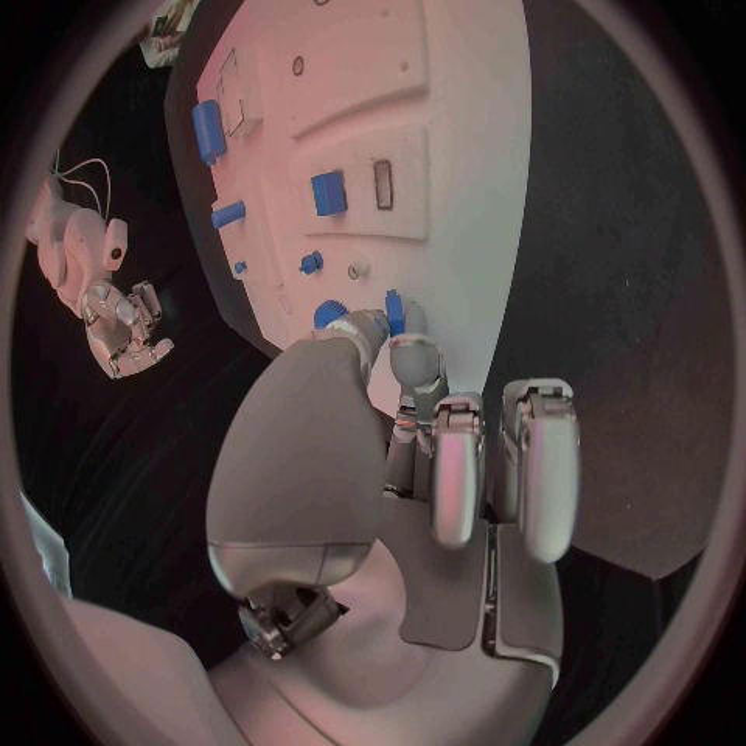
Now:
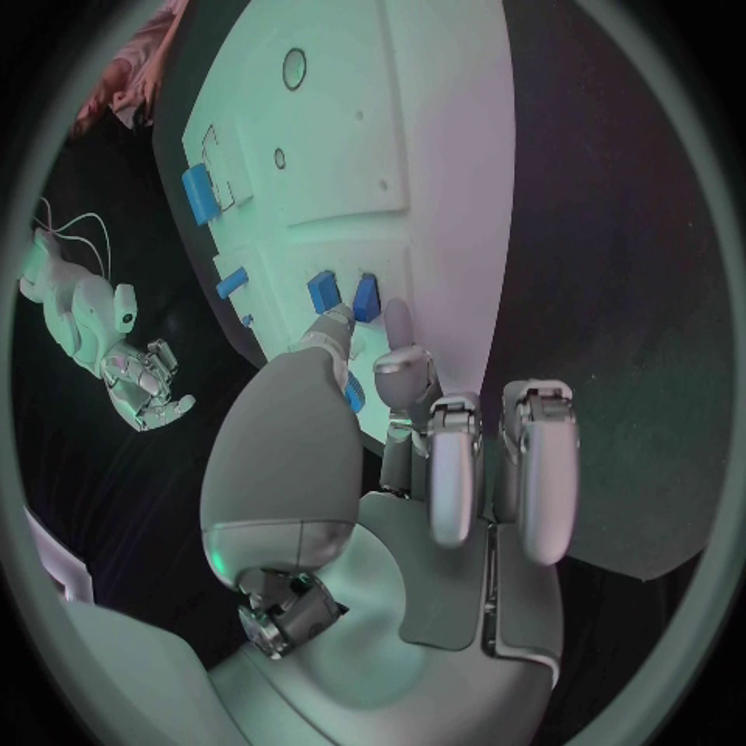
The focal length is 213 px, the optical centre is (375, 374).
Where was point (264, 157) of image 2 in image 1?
[282, 70]
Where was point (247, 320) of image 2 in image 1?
[239, 269]
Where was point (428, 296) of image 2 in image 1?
[448, 182]
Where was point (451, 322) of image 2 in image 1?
[475, 211]
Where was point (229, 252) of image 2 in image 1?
[229, 192]
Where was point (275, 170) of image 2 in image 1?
[292, 77]
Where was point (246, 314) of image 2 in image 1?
[238, 261]
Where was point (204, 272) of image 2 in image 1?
[201, 231]
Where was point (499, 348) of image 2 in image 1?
[529, 244]
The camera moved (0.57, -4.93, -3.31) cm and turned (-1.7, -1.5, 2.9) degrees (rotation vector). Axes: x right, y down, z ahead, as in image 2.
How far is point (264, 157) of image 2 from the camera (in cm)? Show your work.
Match in image 1: (282, 70)
Lens distortion: too large to triangulate
Estimated depth ≈ 11.0 cm
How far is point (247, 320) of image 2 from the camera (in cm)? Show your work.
Match in image 1: (239, 269)
Lens distortion: too large to triangulate
Estimated depth ≈ 27.3 cm
